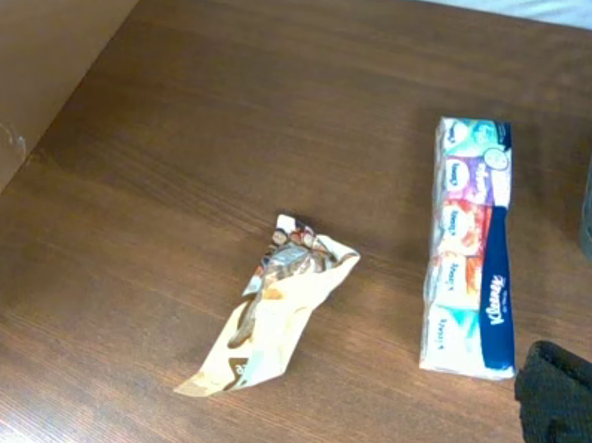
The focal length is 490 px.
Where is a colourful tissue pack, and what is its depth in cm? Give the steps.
Pixel: (470, 322)
Edges: (431, 248), (506, 248)
Span in pixels = 506 - 431 = 75 px
Actual span ~ 6.8 cm
Distance from the camera = focal length * actual span / span in pixels = 490 * 6.8 / 75 = 44.4 cm
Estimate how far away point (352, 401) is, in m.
0.469
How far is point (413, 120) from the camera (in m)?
0.607
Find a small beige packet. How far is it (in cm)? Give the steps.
Pixel: (307, 263)
Edges: (228, 389), (320, 235)
Span in pixels = sqrt((320 - 228)**2 + (389 - 235)**2) = 179 px
Actual span ~ 17.5 cm
Distance from the camera = focal length * actual span / span in pixels = 490 * 17.5 / 179 = 47.9 cm
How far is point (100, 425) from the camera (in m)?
0.491
